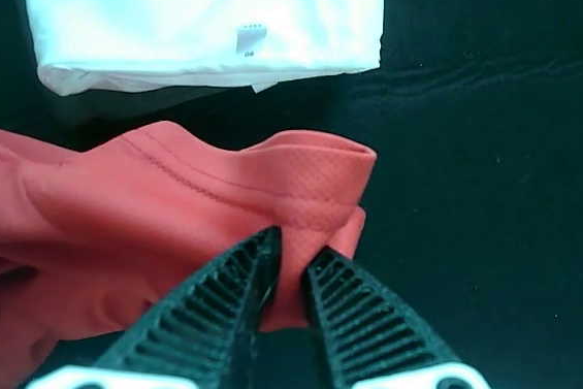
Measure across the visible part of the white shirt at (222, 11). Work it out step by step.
Actual size ≈ 16.5 cm
Opposite edges: (27, 11), (383, 11)
Size in the image = 383 - 27 = 356 px
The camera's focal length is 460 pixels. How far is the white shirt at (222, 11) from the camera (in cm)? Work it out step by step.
Depth = focal length · actual size / size in the image = 460 · 16.5 / 356 = 21.3 cm
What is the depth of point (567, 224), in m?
0.32
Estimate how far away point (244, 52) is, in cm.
21.3
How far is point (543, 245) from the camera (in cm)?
30.8
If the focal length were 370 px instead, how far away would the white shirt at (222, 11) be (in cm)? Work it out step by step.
Depth = focal length · actual size / size in the image = 370 · 16.5 / 356 = 17.1 cm
